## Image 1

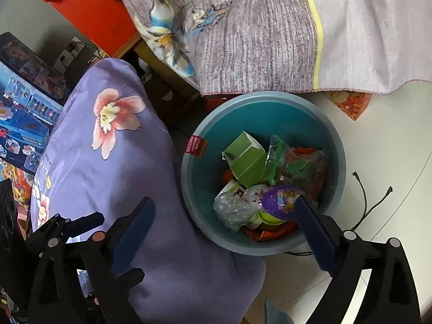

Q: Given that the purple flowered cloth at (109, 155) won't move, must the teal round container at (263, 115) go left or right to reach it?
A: left
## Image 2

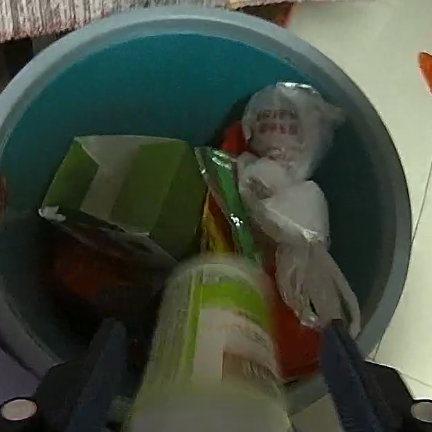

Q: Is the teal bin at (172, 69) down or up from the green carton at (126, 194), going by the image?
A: up
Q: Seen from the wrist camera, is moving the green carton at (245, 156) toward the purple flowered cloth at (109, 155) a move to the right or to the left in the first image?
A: left
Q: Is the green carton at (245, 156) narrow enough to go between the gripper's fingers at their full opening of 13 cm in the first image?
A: yes
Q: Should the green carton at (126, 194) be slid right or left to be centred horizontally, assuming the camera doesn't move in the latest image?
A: right
